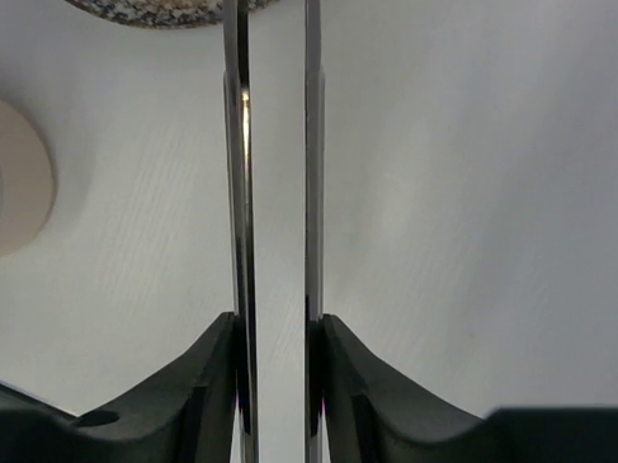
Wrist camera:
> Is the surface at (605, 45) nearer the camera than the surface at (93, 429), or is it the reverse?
the surface at (93, 429)
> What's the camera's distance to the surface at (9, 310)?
34.6 centimeters
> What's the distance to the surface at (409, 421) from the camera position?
7.0 centimeters
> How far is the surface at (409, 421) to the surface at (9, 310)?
36.1 centimeters
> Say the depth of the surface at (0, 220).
27.5 centimeters
